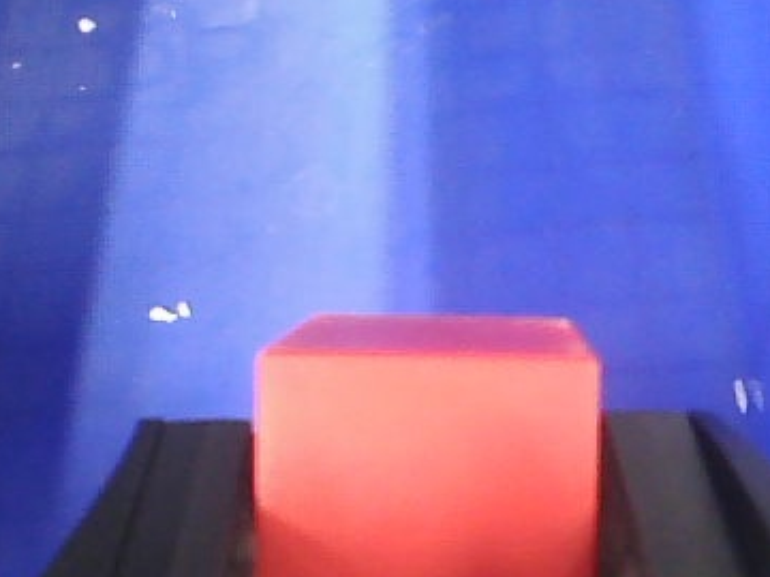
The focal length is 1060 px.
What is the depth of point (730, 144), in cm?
38.5
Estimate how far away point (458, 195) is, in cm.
42.3
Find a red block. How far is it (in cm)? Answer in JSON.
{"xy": [426, 473], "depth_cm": 10.5}
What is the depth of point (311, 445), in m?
0.10
